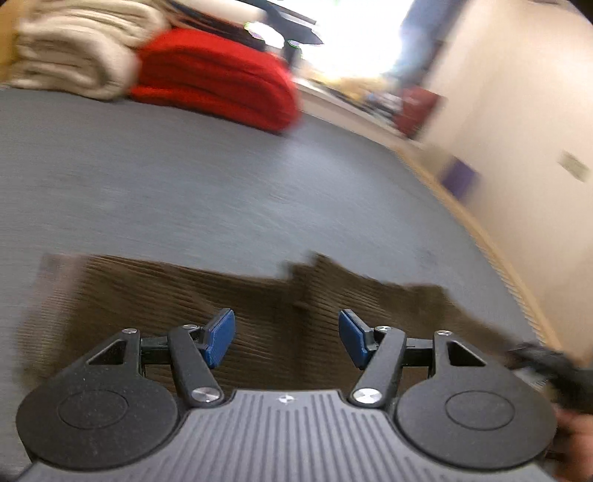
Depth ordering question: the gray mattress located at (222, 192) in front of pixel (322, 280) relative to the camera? no
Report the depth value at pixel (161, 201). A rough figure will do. roughly 433 mm
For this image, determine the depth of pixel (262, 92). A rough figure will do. roughly 760 mm
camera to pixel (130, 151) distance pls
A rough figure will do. roughly 507 mm
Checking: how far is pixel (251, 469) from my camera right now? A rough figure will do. roughly 39 mm
